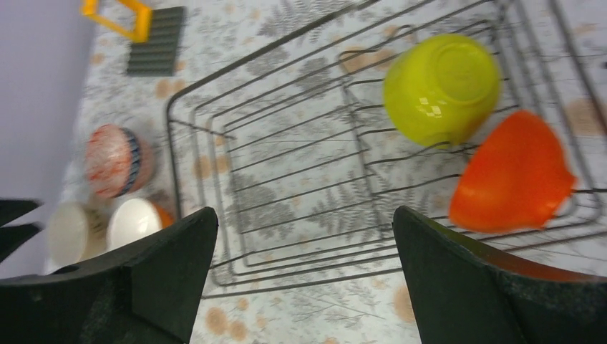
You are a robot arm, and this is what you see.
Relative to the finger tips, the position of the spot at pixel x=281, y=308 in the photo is lower.
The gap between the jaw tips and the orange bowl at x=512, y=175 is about 17 cm.
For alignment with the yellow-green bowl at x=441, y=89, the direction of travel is right.
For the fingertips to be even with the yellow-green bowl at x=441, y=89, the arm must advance 15 cm.
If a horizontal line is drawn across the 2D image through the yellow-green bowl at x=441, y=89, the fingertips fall below it.
